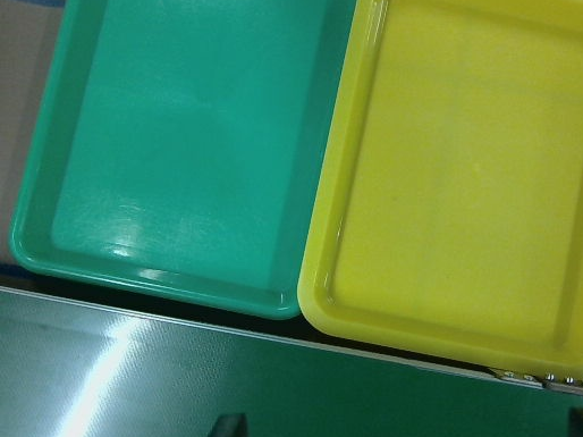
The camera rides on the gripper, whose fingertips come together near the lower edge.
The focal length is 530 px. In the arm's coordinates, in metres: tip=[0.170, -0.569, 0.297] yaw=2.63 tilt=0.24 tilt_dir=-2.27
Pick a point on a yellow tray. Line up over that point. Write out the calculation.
Yellow tray: at (470, 235)
Where the gripper would land: (368, 350)
Gap right in the image ≈ 0.093 m
Gap up in the image ≈ 0.092 m
Image right, in the arm's axes = (cos(yaw), sin(yaw)) = (cos(2.63), sin(2.63)) = (-0.872, 0.490)
Image up, in the arm's axes = (-sin(yaw), cos(yaw)) = (-0.490, -0.872)
Move = gap right × image right + gap up × image up = 0.093 × (-0.872, 0.490) + 0.092 × (-0.490, -0.872) = (-0.126, -0.035) m
Target = tip + move = (0.170, -0.569) + (-0.126, -0.035) = (0.044, -0.604) m
Length of the move = √((-0.126)² + (-0.035)²) = 0.131 m
Lined up before moving (within 0.02 m)? 0.131 ≥ 0.02, so no
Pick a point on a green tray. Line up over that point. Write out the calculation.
Green tray: at (172, 173)
Where the gripper would land: (368, 350)
Gap right in the image ≈ -0.163 m
Gap up in the image ≈ 0.150 m
Image right, in the arm's axes = (cos(yaw), sin(yaw)) = (cos(2.63), sin(2.63)) = (-0.872, 0.490)
Image up, in the arm's axes = (-sin(yaw), cos(yaw)) = (-0.490, -0.872)
Move = gap right × image right + gap up × image up = -0.163 × (-0.872, 0.490) + 0.150 × (-0.490, -0.872) = (0.069, -0.211) m
Target = tip + move = (0.170, -0.569) + (0.069, -0.211) = (0.239, -0.780) m
Length of the move = √(0.069² + (-0.211)²) = 0.222 m
Lined up before moving (within 0.02 m)? 0.222 ≥ 0.02, so no
